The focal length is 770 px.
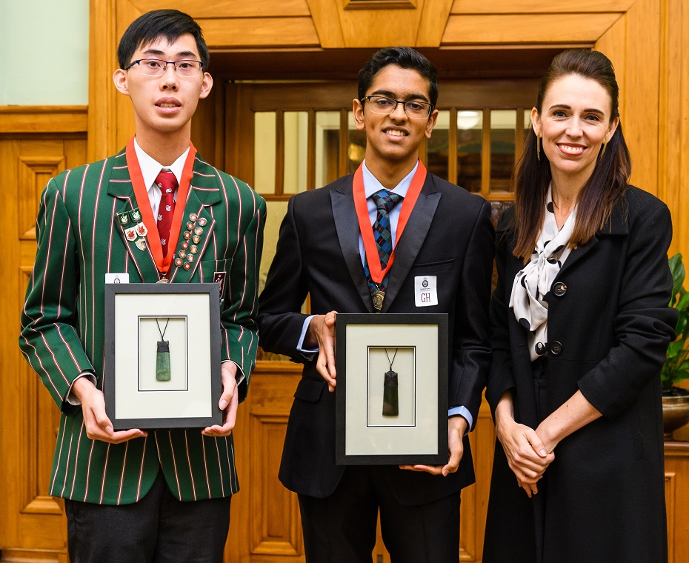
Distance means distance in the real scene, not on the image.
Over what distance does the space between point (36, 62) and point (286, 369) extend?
1.74m

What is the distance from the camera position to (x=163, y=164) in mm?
1948

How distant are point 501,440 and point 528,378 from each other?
0.58 feet

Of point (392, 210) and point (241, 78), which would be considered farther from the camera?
point (241, 78)

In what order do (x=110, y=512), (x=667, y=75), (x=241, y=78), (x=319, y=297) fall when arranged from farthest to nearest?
(x=241, y=78), (x=667, y=75), (x=319, y=297), (x=110, y=512)

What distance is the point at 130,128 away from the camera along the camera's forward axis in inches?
128

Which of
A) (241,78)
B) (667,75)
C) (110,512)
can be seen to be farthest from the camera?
(241,78)

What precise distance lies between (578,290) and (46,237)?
1286 mm

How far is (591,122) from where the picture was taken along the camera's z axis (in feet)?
6.23

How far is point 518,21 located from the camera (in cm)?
313

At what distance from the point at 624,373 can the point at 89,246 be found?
1.29 m

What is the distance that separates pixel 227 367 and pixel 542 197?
3.06ft

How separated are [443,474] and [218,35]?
7.12ft

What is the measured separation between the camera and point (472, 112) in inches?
141

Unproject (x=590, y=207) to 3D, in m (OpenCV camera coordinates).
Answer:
(0.60, -0.18, 1.89)

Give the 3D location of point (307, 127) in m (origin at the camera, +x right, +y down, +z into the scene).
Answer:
(-0.17, -0.73, 3.65)

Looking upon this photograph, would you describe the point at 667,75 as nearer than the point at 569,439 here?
No

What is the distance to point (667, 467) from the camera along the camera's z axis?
116 inches

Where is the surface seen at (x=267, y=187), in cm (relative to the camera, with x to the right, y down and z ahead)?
(-37, -45, 367)

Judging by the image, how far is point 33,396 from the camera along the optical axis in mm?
3420

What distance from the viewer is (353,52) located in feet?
10.5

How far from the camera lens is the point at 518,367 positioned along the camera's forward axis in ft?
6.43

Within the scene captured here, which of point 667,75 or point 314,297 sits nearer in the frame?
point 314,297
